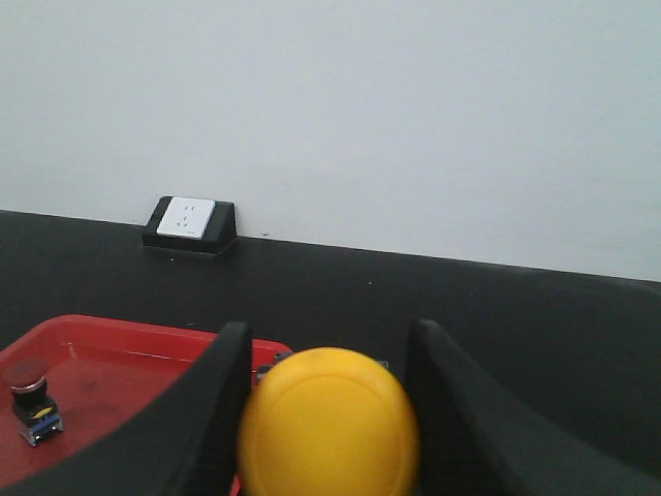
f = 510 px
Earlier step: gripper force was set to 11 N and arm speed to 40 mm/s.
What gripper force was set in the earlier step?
The gripper force was set to 11 N.

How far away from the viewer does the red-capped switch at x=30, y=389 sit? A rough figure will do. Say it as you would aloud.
Forty-eight centimetres.

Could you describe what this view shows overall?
A black gripper is in front of a dark tabletop, with a round yellow-topped object between its fingers. To the left is a red tray holding a small part with a red round cap. A black unit with a white power outlet sits near the back of the table, against a pale plain wall.

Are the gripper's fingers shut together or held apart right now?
The two fingers are held apart, with something between them.

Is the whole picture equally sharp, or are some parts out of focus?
Sharp background, blurry foreground.

